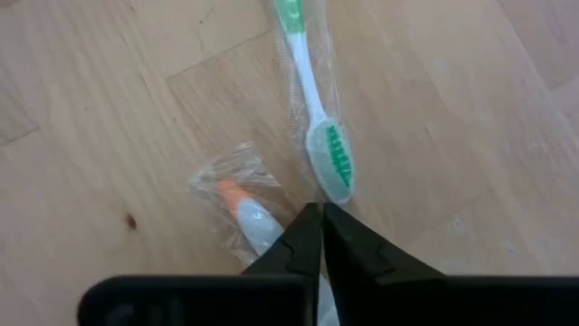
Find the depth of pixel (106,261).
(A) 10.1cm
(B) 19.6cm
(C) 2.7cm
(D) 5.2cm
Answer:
(A)
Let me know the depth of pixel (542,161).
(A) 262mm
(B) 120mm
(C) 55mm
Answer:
(B)
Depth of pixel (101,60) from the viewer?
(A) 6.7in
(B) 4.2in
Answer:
(B)
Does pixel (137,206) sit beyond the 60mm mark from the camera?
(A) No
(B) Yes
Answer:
(B)
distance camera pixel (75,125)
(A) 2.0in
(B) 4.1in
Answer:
(B)
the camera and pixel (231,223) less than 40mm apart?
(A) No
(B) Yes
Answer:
(A)
